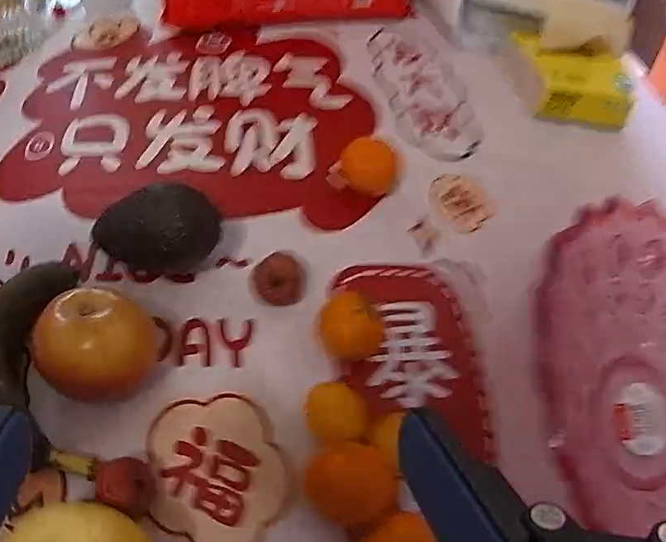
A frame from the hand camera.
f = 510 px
Give the 3D distance separating the avocado seen at (157, 223) and the yellow tissue box seen at (581, 85). (Unit: centimeters) Round it.
Answer: 43 centimetres.
I need the actual distance from the surface at (282, 393) to the red apple seen at (95, 343), not the on-screen one. (Unit: centimeters) Round it.
Answer: 11 centimetres.
Roughly how far is the surface at (319, 365) from the dark overripe banana seen at (4, 348) in the actual scene? (Unit: centimeters) Round it.
Answer: 18 centimetres.
Range to the red apple seen at (95, 343)? (Unit: centimeters) Round it.
Answer: 22 centimetres.
Distance of the avocado seen at (157, 223) from the lens? (Unit: centimeters) Round it.
Answer: 27 centimetres.
Which is farther from the spot the photo was taken from, the yellow tissue box seen at (581, 85) or the dark overripe banana seen at (4, 348)?
Answer: The yellow tissue box.
